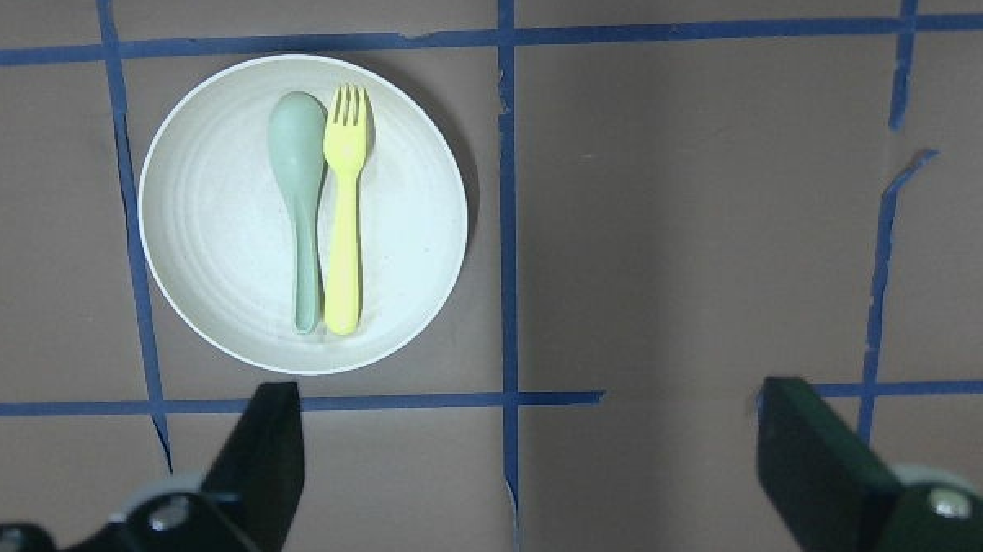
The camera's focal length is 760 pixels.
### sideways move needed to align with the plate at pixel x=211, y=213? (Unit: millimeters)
left: 184

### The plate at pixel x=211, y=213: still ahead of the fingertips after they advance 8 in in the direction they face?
yes

